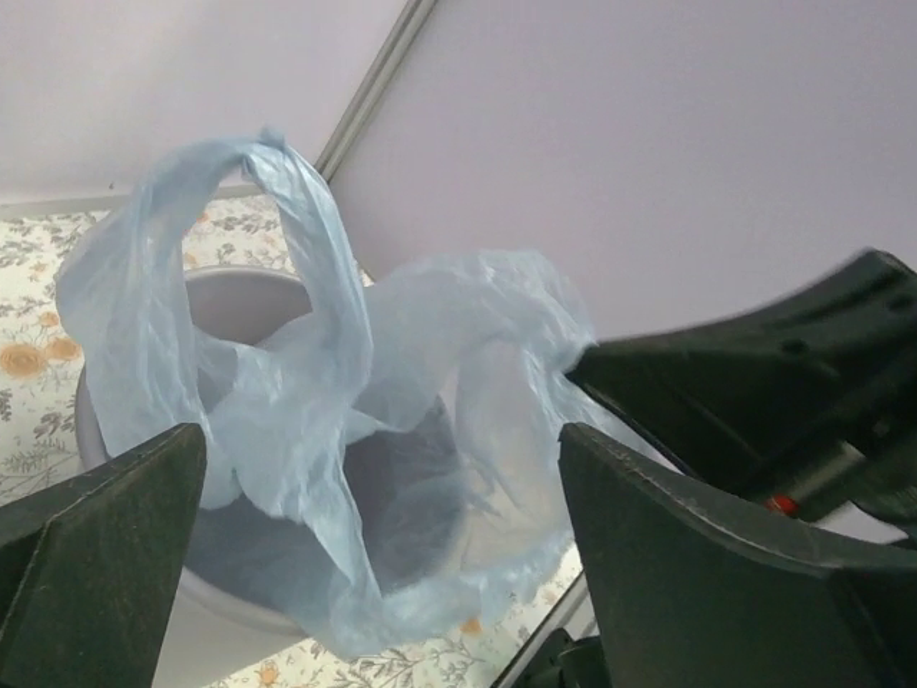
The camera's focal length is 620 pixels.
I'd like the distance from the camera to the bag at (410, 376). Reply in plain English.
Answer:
That's 0.283 m.
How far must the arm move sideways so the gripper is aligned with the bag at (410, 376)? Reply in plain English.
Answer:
My estimate is 0.009 m to the right.
